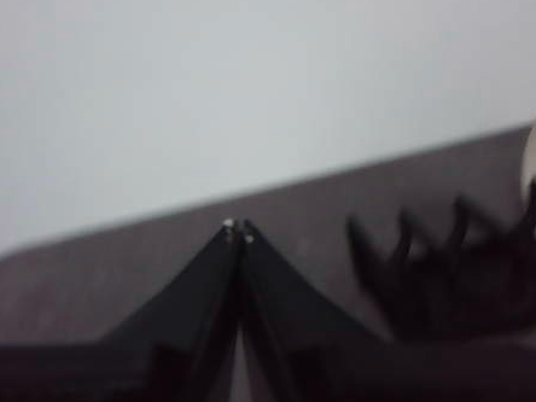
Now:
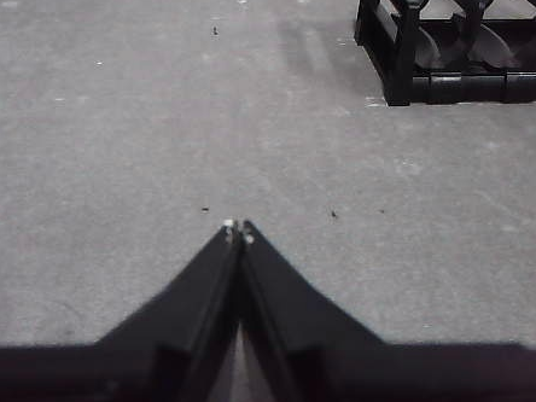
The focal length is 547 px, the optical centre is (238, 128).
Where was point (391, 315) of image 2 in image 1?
out of view
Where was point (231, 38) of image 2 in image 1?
hidden
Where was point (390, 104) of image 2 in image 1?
hidden
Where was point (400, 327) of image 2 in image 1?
out of view
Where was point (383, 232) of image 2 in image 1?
out of view
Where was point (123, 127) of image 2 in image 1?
out of view
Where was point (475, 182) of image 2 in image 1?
out of view
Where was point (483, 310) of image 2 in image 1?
out of view
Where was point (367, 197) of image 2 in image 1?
out of view
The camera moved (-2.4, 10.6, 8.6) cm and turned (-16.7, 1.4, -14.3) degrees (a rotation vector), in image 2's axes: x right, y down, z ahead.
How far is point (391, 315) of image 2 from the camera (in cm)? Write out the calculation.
In image 1: out of view, so can't triangulate
Depth ≈ 26.7 cm
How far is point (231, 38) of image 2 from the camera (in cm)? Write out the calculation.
In image 1: hidden, so can't triangulate
Depth ≈ 52.1 cm
